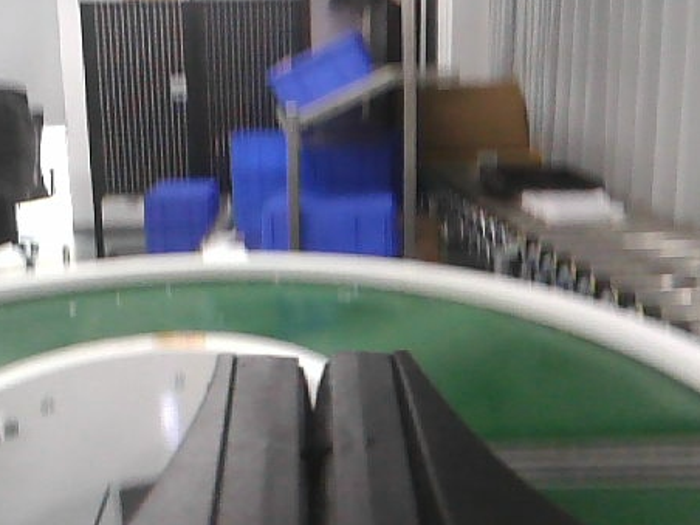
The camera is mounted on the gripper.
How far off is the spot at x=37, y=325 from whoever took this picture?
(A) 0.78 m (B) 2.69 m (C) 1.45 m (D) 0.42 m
(C)
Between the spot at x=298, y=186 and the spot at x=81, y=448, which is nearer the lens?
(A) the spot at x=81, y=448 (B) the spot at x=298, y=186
(A)
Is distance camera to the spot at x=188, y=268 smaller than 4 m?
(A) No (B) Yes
(B)
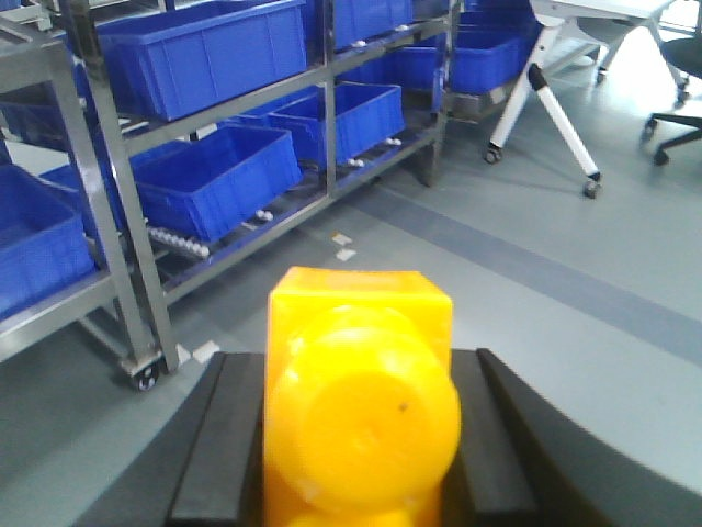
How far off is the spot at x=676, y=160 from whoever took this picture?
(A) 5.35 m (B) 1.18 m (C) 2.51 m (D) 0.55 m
(C)
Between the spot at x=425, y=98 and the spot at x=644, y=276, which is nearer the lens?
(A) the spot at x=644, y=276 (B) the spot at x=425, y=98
(A)
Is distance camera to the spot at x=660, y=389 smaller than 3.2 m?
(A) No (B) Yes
(B)
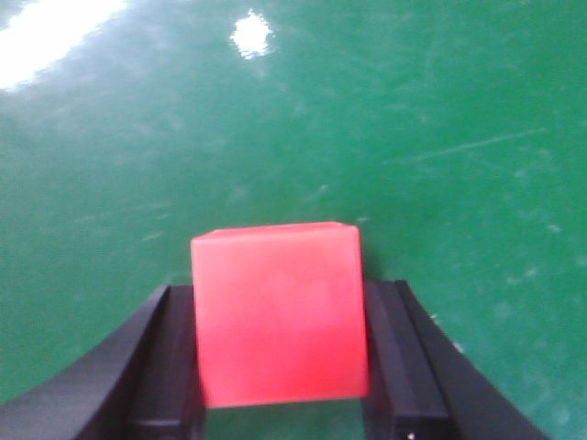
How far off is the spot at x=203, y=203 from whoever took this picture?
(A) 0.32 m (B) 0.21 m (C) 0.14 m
(C)
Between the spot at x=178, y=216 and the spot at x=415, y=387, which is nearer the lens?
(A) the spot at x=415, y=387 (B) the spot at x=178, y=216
(A)
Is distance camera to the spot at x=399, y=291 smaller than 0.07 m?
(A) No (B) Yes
(A)
